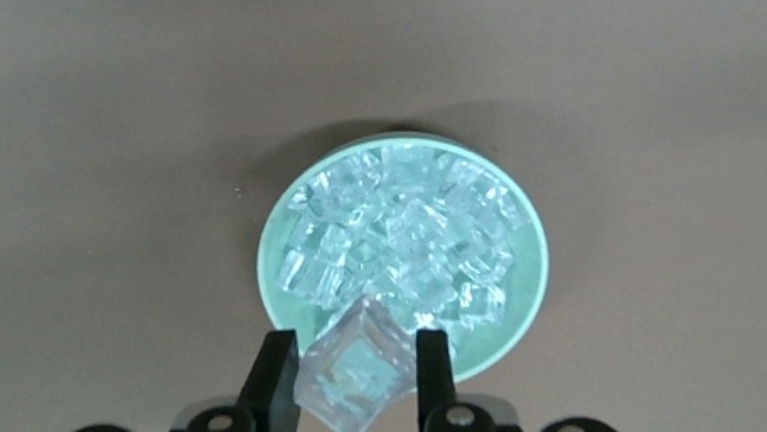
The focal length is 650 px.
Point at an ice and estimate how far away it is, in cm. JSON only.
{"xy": [358, 368], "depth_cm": 16.5}
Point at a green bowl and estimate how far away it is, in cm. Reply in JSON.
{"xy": [486, 345], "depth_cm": 32.1}
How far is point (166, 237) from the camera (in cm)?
35.3
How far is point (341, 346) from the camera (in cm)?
16.6
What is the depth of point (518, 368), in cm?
38.6
